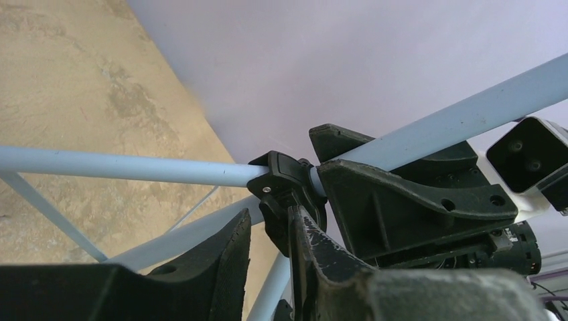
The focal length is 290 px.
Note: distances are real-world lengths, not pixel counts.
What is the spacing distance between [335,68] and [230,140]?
260 millimetres

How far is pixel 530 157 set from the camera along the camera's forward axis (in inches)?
7.57

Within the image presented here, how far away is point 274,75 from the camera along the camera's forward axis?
539 mm

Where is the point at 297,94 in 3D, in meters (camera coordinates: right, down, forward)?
(0.018, -0.130, 0.546)

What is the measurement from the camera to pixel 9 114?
0.902ft

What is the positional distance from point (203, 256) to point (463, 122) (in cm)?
12.7

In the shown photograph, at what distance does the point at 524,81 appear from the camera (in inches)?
4.93

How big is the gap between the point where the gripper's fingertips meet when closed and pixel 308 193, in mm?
22

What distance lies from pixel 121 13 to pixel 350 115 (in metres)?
0.435

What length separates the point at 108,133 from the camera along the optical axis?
1.190ft

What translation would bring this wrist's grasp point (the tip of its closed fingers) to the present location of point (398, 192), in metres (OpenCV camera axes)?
(0.066, -0.010, 0.004)

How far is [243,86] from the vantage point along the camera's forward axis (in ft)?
1.836

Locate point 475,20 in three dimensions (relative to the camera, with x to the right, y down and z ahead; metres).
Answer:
(0.295, -0.225, 0.447)

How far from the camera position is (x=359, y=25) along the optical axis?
0.479m

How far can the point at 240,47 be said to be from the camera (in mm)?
529

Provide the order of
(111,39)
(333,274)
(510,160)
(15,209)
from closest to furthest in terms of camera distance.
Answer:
(333,274) < (510,160) < (15,209) < (111,39)

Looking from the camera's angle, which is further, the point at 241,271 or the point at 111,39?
the point at 111,39

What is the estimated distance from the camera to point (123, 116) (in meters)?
0.395

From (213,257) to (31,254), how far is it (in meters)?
0.265

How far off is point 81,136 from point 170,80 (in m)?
0.228

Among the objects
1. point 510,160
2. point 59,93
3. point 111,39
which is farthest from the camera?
point 111,39

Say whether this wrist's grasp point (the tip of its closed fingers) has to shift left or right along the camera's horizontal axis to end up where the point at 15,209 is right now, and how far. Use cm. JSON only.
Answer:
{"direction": "left", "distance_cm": 23.1}

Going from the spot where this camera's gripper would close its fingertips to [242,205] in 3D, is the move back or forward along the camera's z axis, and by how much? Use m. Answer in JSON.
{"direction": "forward", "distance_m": 0.028}

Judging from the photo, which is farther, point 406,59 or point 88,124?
point 406,59

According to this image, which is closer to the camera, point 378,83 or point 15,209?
point 15,209

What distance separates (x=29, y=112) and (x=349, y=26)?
452mm

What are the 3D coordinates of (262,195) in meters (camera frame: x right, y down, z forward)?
(-0.014, 0.017, 0.156)
